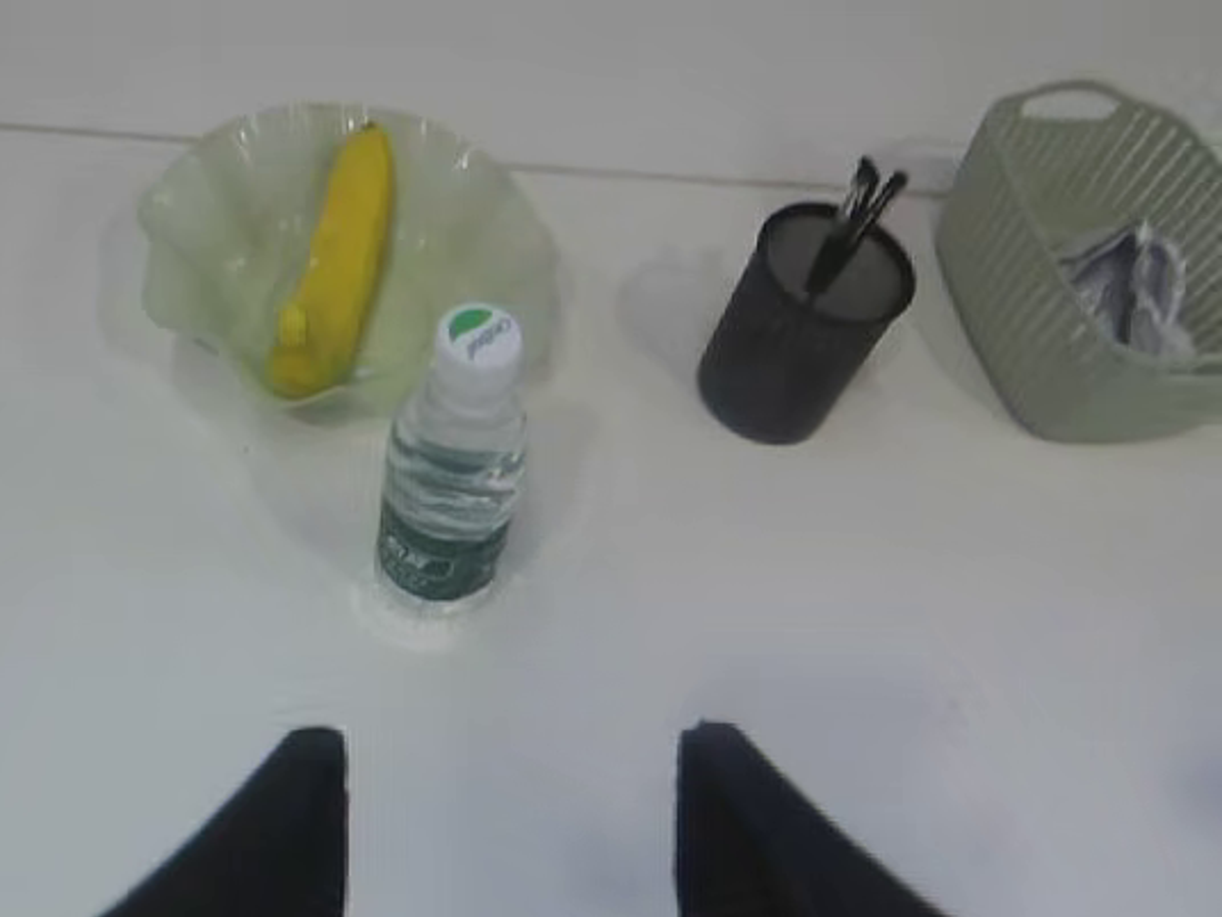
How much distance separates the camera from the basket?
(A) 359 millimeters
(B) 745 millimeters
(B)
How much distance separates the camera from the bottle?
(A) 73 millimeters
(B) 240 millimeters
(C) 436 millimeters
(D) 133 millimeters
(C)
Please estimate how far the bottle at pixel (459, 434) lies from the basket at pixel (1043, 181).
(A) 193 millimeters
(B) 520 millimeters
(C) 317 millimeters
(D) 854 millimeters
(B)
Estimate the bottle's real width, not how big it looks in the image.
(A) 57 millimeters
(B) 141 millimeters
(C) 222 millimeters
(D) 89 millimeters
(A)
